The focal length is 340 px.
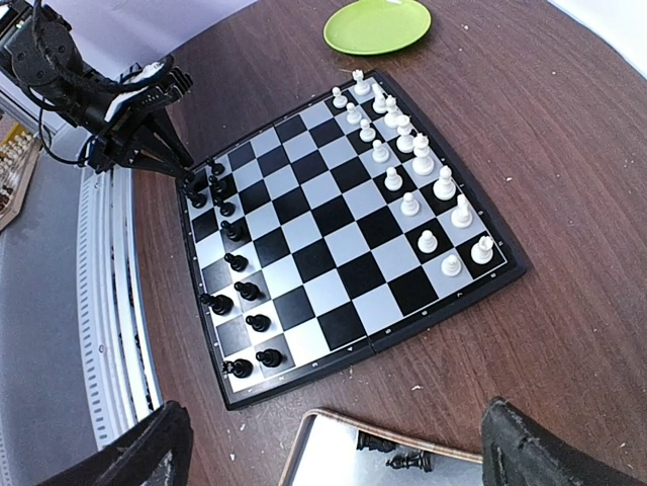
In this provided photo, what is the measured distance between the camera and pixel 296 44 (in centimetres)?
45.9

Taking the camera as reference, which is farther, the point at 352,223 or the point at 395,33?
the point at 395,33

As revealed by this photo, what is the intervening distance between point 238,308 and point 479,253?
0.21 meters

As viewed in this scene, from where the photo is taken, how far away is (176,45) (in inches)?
23.91

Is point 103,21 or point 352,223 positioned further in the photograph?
point 103,21

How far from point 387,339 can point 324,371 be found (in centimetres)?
5.7

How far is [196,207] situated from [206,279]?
0.09 metres

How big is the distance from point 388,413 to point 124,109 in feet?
1.18

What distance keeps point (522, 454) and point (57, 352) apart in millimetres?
551

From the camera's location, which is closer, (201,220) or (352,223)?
(352,223)

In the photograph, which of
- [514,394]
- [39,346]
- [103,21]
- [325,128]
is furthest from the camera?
[103,21]

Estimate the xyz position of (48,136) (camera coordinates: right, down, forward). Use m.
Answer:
(-0.696, -0.258, 0.627)

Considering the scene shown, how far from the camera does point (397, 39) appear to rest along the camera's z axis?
39.7cm

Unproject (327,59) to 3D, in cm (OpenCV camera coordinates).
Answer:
(-0.2, -24.7, 42.5)

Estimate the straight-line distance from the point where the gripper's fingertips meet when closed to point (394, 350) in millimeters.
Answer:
186

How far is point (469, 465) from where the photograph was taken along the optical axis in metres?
0.21

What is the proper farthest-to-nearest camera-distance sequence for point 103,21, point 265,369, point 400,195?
1. point 103,21
2. point 400,195
3. point 265,369

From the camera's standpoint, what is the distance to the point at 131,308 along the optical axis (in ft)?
1.19

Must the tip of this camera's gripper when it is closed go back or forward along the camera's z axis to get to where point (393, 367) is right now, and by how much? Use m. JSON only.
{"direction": "forward", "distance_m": 0.170}

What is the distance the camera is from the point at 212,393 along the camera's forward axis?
0.969 feet

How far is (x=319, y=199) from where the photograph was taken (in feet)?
1.05

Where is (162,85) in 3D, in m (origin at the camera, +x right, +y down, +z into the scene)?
(-0.139, -0.129, 0.244)

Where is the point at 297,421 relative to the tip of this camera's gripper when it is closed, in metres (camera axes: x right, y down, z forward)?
(-0.028, 0.100, 0.173)

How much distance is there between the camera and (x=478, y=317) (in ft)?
0.84

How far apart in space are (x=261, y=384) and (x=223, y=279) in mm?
106

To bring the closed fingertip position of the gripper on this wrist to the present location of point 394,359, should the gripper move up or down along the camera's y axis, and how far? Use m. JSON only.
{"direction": "down", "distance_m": 0.042}

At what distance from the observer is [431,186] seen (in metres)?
0.29
